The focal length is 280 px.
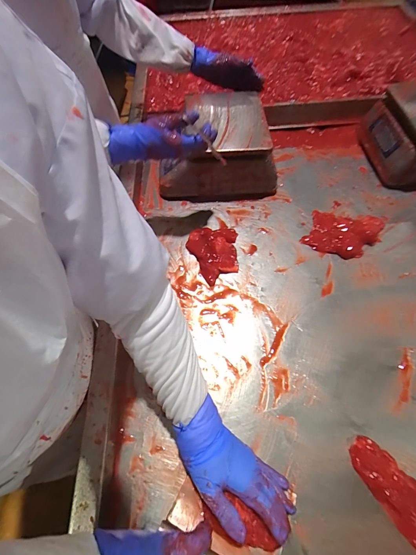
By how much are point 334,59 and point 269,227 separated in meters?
0.710

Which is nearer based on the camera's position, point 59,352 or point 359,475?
point 59,352

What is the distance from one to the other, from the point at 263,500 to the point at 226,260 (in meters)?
0.393

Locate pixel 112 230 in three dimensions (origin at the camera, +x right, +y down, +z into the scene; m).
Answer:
(-0.087, -0.043, 0.252)

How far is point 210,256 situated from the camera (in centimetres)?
58.3

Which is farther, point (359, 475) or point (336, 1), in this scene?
point (336, 1)

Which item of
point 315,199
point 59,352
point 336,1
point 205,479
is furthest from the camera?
point 336,1

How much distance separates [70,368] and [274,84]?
3.064ft

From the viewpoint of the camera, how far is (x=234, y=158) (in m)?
0.599

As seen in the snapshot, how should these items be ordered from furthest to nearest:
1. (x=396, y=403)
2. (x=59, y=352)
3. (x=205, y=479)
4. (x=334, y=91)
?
(x=334, y=91), (x=396, y=403), (x=205, y=479), (x=59, y=352)

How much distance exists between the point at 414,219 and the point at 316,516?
636 millimetres

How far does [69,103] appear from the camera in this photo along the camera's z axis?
199mm

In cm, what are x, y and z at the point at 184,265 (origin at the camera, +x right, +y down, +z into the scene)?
(-5.0, -2.6, 59.5)

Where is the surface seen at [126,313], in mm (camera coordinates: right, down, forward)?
(-91, 39, 308)

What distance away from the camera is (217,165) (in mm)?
614

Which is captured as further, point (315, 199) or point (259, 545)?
point (315, 199)

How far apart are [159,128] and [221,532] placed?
605 mm

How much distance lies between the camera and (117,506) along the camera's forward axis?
0.398 m

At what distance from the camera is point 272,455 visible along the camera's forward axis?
0.428 metres

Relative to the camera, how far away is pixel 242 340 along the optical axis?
1.686 ft

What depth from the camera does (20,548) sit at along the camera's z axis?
0.259 meters

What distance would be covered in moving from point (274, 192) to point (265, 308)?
315mm

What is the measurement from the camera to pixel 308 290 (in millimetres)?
567
